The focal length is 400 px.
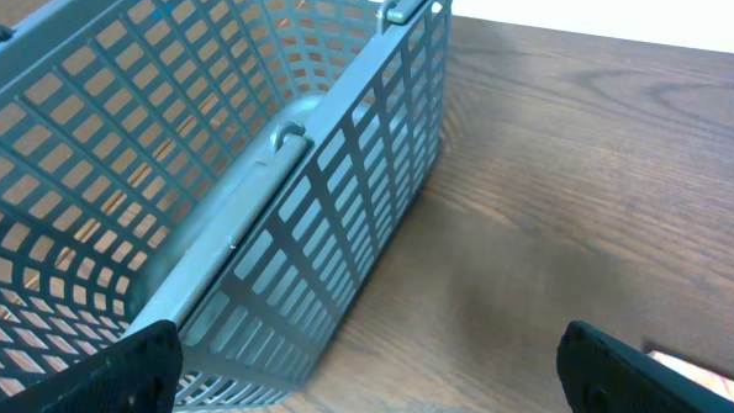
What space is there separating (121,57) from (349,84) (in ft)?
0.91

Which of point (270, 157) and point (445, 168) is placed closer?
point (270, 157)

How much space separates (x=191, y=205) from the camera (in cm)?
47.9

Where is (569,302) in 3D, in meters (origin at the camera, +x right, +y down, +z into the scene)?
(0.193, 0.092, 0.380)

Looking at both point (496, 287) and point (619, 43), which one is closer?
point (496, 287)

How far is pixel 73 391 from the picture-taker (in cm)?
6.5

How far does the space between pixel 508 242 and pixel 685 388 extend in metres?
0.37

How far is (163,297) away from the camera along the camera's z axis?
143 mm

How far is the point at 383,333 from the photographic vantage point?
398 mm

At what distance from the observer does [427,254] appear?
434 mm

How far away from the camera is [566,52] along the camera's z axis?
0.56m

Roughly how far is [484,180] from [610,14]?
31.2 cm

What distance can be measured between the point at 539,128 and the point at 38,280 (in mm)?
544

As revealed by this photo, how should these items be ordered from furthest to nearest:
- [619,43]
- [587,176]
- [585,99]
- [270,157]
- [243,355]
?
[619,43]
[585,99]
[587,176]
[243,355]
[270,157]

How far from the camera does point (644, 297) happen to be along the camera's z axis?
0.37m

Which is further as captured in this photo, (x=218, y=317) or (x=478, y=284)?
(x=478, y=284)

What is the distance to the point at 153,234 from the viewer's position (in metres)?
0.45

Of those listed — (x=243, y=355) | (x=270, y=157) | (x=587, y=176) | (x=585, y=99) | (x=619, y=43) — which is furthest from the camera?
(x=619, y=43)

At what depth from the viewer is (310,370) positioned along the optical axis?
1.177ft

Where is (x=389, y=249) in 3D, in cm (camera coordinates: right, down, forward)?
(2.5, 4.8, 44.5)

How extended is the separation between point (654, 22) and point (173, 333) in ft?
2.17

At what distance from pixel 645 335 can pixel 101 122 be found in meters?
0.53

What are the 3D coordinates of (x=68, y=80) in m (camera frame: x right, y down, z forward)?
(-0.248, -0.104, 0.328)
